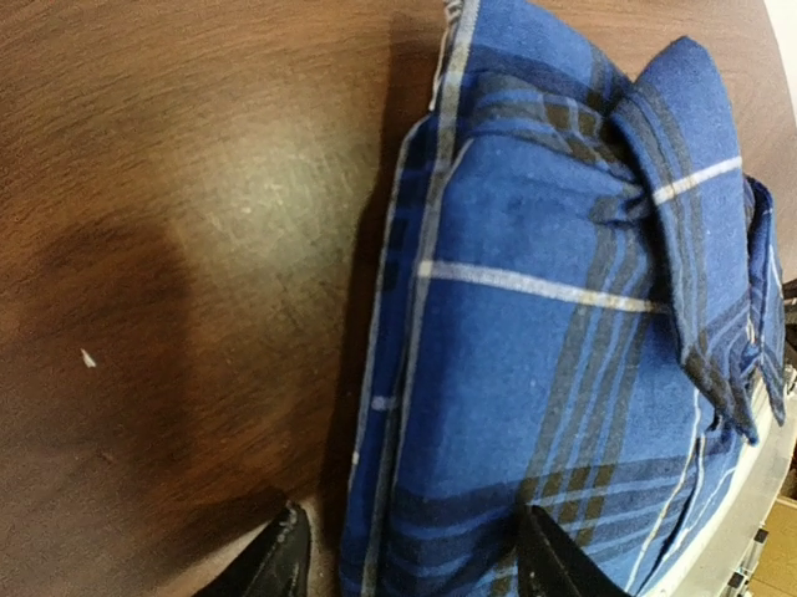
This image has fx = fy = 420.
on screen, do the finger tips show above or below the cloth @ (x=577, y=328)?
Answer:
below
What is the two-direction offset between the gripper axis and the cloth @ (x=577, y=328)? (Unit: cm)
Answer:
right by 3.7 centimeters and up by 4.5 centimeters
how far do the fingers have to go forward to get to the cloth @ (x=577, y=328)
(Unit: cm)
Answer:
1.9 centimeters
